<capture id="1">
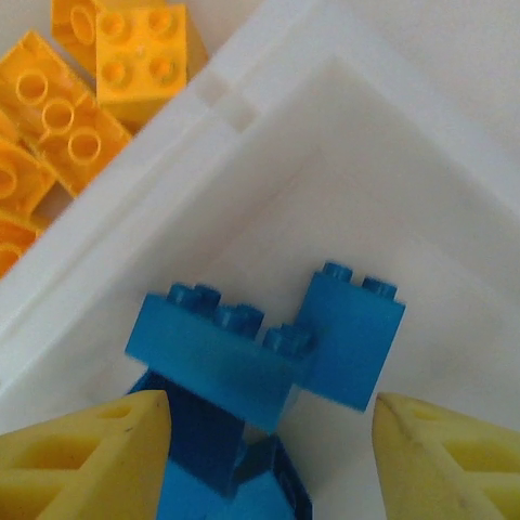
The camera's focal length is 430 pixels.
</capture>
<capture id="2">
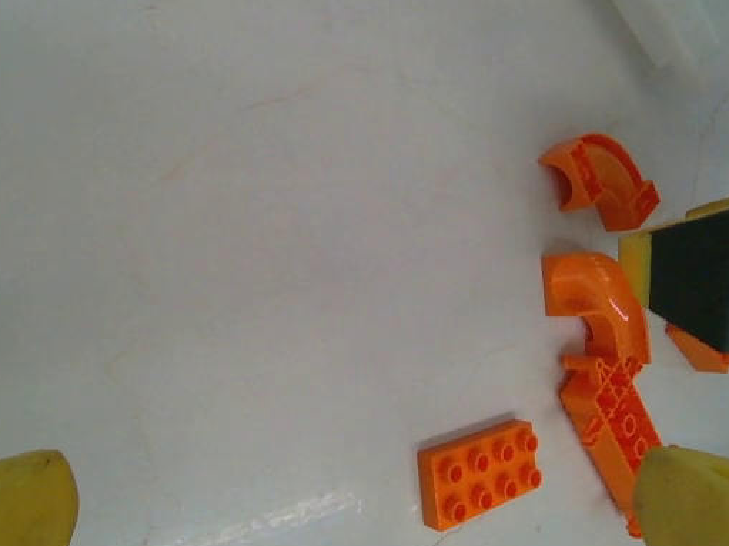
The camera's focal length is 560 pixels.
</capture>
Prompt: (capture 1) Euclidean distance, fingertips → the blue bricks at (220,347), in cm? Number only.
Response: 2.8

